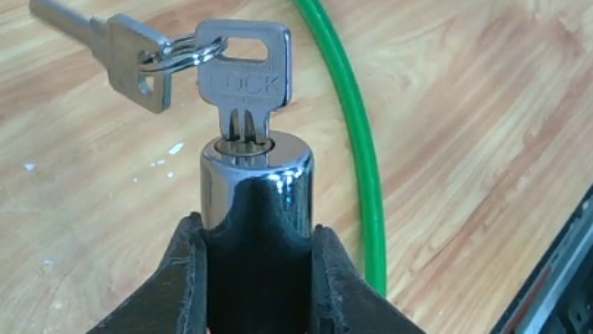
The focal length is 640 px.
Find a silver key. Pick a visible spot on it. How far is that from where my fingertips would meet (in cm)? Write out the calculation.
Where the fingertips would meet: pixel (265, 235), depth ≈ 14.9 cm
Silver key: pixel (244, 84), depth ≈ 12.0 cm
Forward = object depth - fingertip depth = 12.0 - 14.9 = -2.9 cm
Right of the fingertips ≈ -0.4 cm
Down from the fingertips ≈ -3.2 cm
Straight-line distance = sqrt(forward^2 + right^2 + down^2) = sqrt((-2.9)^2 + (-0.4)^2 + (-3.2)^2) = 4.3 cm
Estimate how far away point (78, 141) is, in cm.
27.7
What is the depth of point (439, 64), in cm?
44.9
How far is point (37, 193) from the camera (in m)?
0.262
